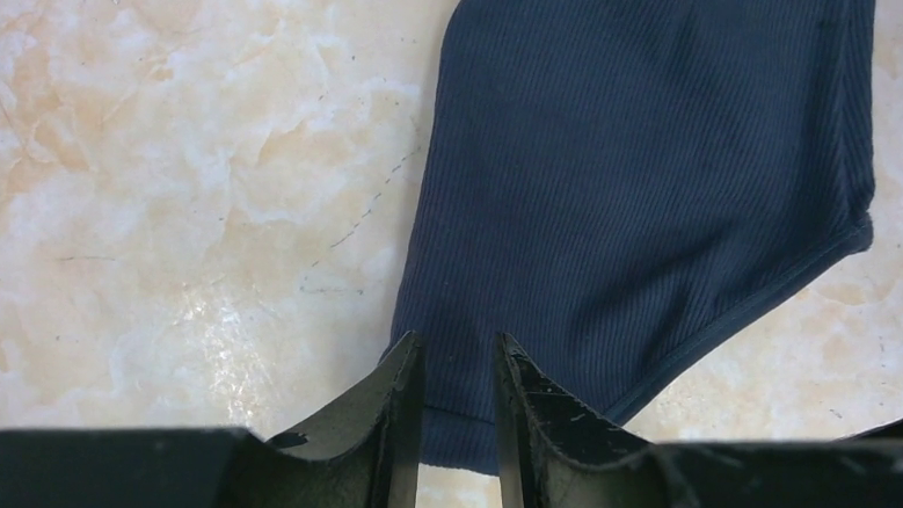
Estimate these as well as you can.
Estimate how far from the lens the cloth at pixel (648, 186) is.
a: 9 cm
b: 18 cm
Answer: b
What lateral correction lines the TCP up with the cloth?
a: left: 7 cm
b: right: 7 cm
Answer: b
